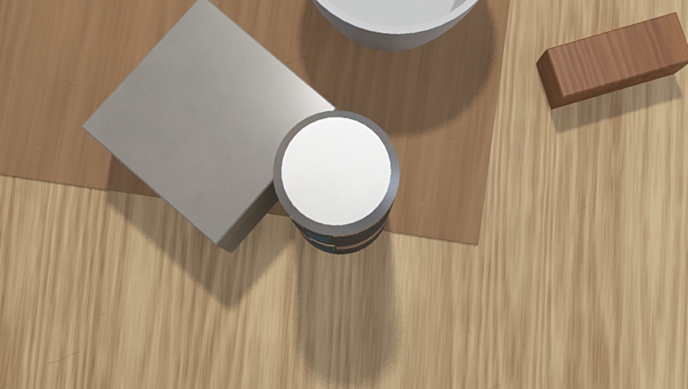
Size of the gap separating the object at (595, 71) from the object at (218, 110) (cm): 11.9 centimetres
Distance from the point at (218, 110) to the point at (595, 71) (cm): 20.2 centimetres
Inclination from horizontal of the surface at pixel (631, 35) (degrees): 0°
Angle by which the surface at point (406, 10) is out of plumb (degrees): 90°
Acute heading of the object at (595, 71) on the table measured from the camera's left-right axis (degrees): 16°
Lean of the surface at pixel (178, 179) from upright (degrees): 90°
